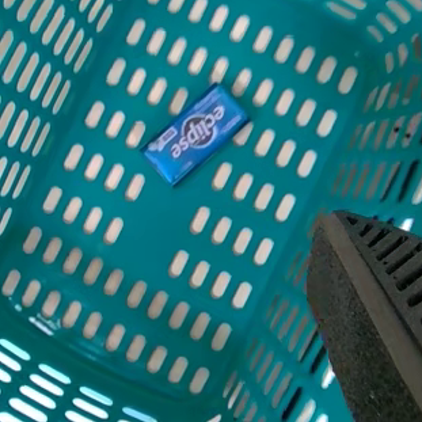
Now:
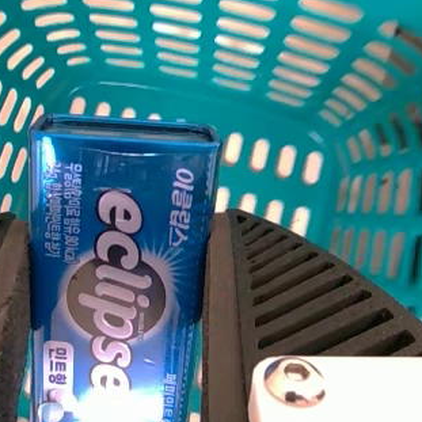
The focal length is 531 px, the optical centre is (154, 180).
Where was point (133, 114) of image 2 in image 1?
[205, 3]
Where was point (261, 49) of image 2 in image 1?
out of view
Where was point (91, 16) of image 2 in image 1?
out of view
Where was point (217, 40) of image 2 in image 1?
out of view
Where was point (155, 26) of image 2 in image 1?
out of view
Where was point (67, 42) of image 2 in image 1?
out of view
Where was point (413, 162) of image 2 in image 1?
out of view
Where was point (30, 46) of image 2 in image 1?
out of view
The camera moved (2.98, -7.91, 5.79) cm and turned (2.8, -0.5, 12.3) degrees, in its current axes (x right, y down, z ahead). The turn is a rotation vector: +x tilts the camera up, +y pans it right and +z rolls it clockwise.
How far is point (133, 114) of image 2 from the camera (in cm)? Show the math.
Match in image 1: (205, 3)
Lens distortion: small
With the camera's turn undone = (205, 3) rotated by (-2.8, 0.5, -12.3) degrees = (173, 24)
Parallax in y = 24 - 114 = -90 px
Pixels from centre = 24 - 180 = -156 px
Depth = (focal length · move down - pixels from centre · move ahead) / parallax = (531 · (-7.91) - (-156) · 5.79) / (-90) = (-4200.21 - (-903.24)) / (-90) = -3296.97 / (-90) = 36.6 cm
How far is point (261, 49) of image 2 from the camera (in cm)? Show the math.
Match in image 1: out of view, so can't triangulate
Estimated depth ≈ 27.3 cm
